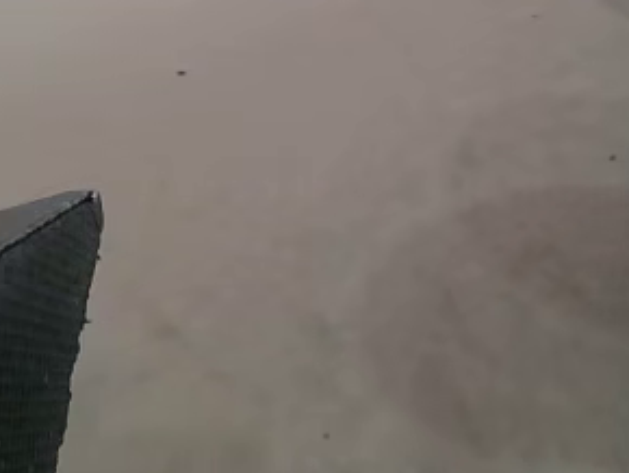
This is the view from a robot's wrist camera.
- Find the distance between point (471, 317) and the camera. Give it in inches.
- 7.9 inches.
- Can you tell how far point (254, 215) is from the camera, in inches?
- 9.6 inches.
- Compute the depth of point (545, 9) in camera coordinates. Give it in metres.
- 0.319 metres.
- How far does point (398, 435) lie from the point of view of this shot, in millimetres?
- 180 millimetres.
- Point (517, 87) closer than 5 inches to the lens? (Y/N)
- N.
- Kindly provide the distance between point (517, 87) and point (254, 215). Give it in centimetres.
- 9.9 centimetres.
